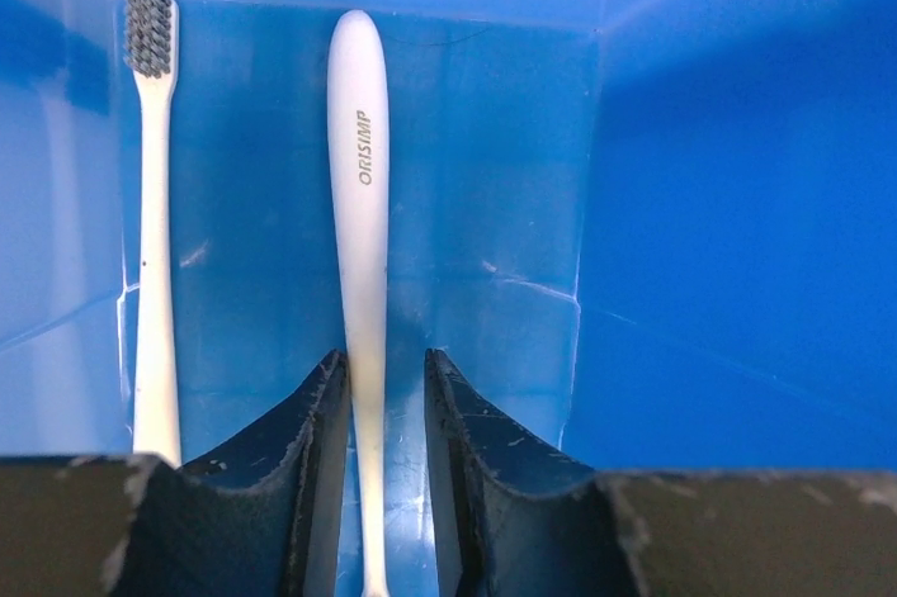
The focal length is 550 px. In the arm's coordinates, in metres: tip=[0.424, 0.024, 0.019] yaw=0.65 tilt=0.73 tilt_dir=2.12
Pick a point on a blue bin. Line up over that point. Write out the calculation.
Blue bin: pixel (621, 266)
Spot straight below the gripper: (386, 363)
Offset right in the picture ≈ 0.060 m
Offset up in the picture ≈ 0.027 m
Picture right, in the arm's axes = (cos(yaw), sin(yaw)) = (cos(0.65), sin(0.65)) = (0.796, 0.605)
Picture up, in the arm's axes = (-sin(yaw), cos(yaw)) = (-0.605, 0.796)
Move = offset right × picture right + offset up × picture up = 0.060 × (0.796, 0.605) + 0.027 × (-0.605, 0.796) = (0.031, 0.058) m
New position = tip + move = (0.424, 0.024) + (0.031, 0.058) = (0.455, 0.082) m
Length of the move = √(0.031² + 0.058²) = 0.066 m
Already lined up (within 0.02 m)? 0.066 ≥ 0.02, so no
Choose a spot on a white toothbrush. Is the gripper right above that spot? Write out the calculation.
White toothbrush: pixel (355, 52)
Spot straight below the gripper: (386, 363)
Offset right in the picture ≈ -0.008 m
Offset up in the picture ≈ 0.079 m
Picture right, in the arm's axes = (cos(yaw), sin(yaw)) = (cos(0.65), sin(0.65)) = (0.796, 0.605)
Picture up, in the arm's axes = (-sin(yaw), cos(yaw)) = (-0.605, 0.796)
Move = offset right × picture right + offset up × picture up = -0.008 × (0.796, 0.605) + 0.079 × (-0.605, 0.796) = (-0.054, 0.058) m
New position = tip + move = (0.424, 0.024) + (-0.054, 0.058) = (0.370, 0.082) m
Length of the move = √((-0.054)² + 0.058²) = 0.079 m
Lined up (within 0.02 m)? 0.079 ≥ 0.02, so no
